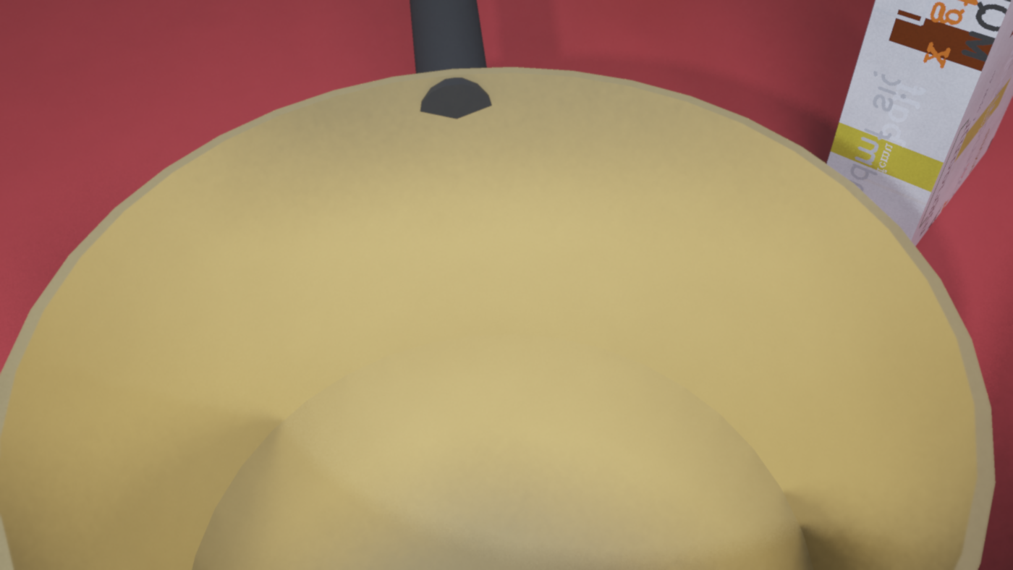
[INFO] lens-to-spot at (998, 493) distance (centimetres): 28.7
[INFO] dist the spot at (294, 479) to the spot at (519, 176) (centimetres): 12.3
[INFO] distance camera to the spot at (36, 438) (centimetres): 18.6
